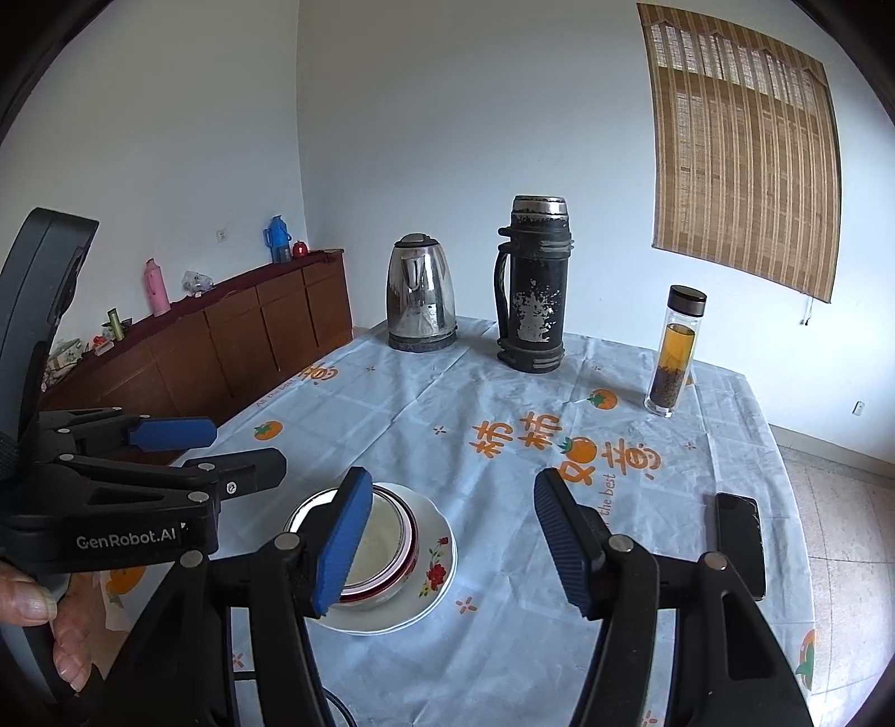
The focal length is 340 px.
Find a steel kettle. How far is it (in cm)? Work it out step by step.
Pixel: (418, 291)
Edge pixels: (415, 233), (423, 352)
Apparent span = √((423 − 415)² + (352 − 233)²) = 119 px
Physical span ≈ 26.0 cm
Distance = focal length × physical span / apparent span = 340 × 26.0 / 119 = 74.3 cm
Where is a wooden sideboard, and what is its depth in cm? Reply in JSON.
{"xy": [210, 357], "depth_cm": 169.6}
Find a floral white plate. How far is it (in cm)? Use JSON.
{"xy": [430, 579], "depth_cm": 27.9}
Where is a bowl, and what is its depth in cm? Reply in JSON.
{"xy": [384, 576], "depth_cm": 23.0}
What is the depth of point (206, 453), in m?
0.464
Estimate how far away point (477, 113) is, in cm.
150.5
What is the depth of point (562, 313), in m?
0.617
